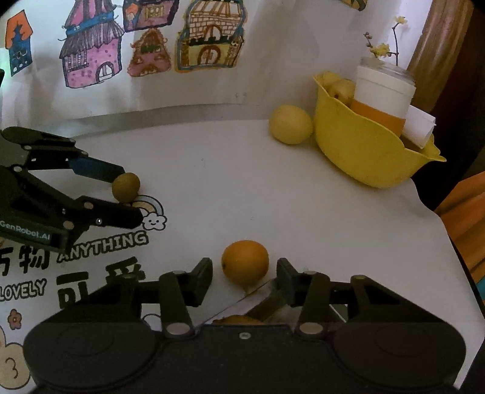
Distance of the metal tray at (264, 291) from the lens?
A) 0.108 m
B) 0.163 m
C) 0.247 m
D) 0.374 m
B)
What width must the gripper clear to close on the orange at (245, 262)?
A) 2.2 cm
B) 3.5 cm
B)
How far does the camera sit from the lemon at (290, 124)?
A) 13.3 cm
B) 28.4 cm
B)
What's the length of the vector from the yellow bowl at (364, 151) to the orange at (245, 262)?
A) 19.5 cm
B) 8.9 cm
A)
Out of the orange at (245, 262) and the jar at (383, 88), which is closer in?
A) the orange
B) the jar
A)
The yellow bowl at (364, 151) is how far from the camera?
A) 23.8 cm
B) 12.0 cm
A)
